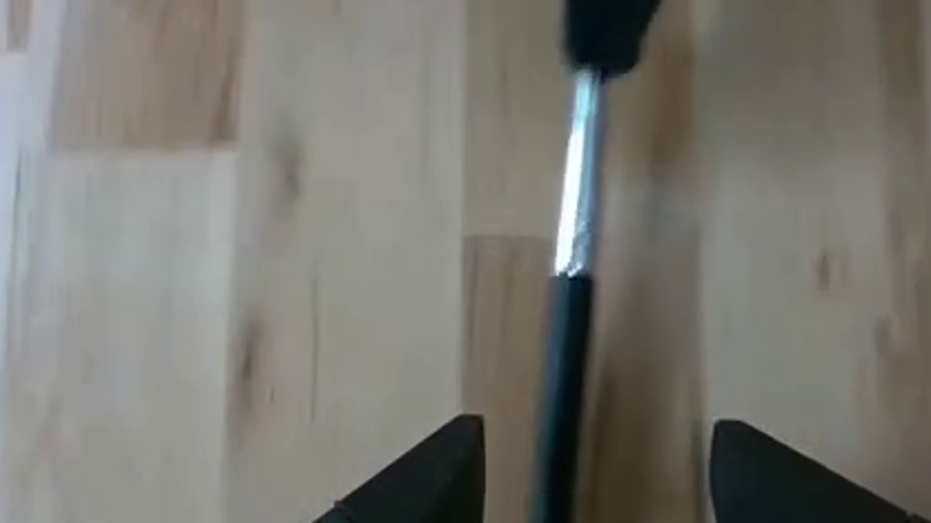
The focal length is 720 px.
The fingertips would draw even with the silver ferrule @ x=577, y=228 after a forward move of 3.3 cm.
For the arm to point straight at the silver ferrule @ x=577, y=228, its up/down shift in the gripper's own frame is 2.8 cm up.
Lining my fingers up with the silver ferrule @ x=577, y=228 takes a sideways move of 0.4 cm left.
